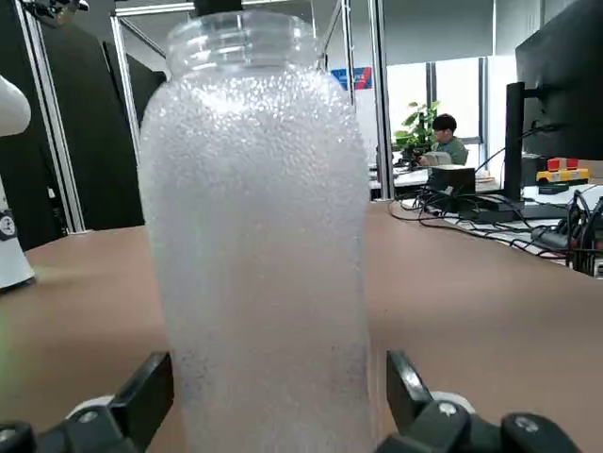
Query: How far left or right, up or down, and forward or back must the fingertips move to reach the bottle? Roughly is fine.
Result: 0 in left; 2 in up; 1 in back
